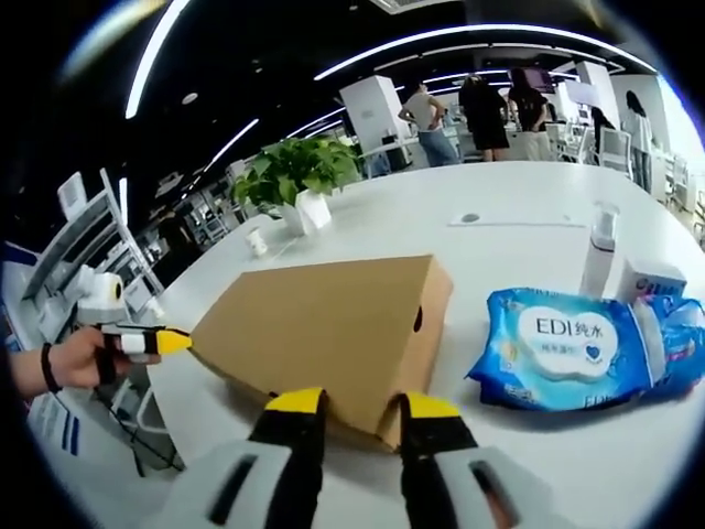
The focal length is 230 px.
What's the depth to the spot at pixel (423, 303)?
around 15.0 cm
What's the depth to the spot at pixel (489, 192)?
around 50.5 cm
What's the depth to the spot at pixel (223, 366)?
around 16.9 cm
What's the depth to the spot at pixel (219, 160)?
around 497.1 cm
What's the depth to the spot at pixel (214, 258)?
around 102.1 cm
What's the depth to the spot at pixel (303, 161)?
around 54.8 cm
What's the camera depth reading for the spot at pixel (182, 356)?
around 38.7 cm
